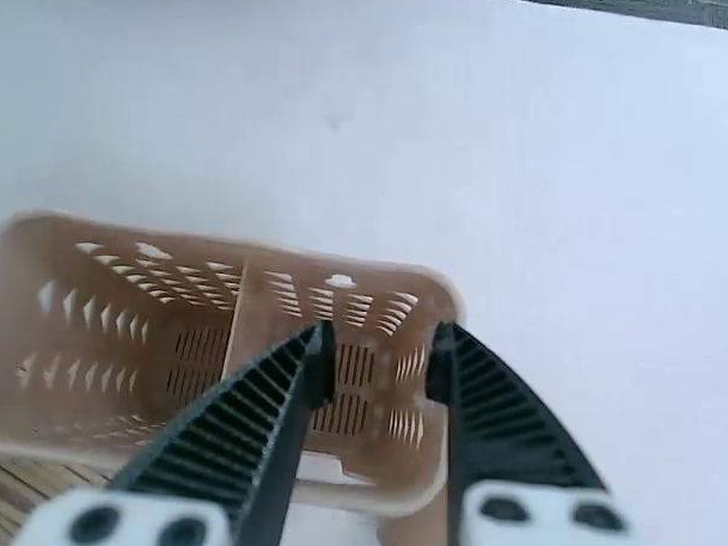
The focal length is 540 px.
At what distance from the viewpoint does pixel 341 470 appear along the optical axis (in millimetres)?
304

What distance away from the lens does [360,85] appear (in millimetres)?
374

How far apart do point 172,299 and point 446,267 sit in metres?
0.17

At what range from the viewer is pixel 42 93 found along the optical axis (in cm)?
36.3

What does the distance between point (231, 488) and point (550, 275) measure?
299 mm

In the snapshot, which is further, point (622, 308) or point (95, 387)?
point (622, 308)

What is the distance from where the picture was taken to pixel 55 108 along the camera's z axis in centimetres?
36.1

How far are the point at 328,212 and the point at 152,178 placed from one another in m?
0.12

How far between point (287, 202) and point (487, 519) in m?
0.29

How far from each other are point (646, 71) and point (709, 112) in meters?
0.05

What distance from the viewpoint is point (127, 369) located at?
10.74 inches

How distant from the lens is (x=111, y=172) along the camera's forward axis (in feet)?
1.15

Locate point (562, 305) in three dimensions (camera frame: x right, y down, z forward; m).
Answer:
(0.124, 0.020, 0.343)

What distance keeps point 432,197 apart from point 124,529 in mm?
306

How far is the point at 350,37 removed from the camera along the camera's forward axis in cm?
38.3

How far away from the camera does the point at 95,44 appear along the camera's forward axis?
0.37m

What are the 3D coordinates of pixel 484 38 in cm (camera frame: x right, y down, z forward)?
(8.6, -16.7, 38.8)

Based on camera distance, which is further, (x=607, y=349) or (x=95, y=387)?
(x=607, y=349)

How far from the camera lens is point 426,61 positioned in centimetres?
38.1

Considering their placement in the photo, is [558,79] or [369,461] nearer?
[369,461]

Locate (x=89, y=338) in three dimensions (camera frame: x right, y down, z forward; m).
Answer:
(-0.120, 0.029, 0.235)
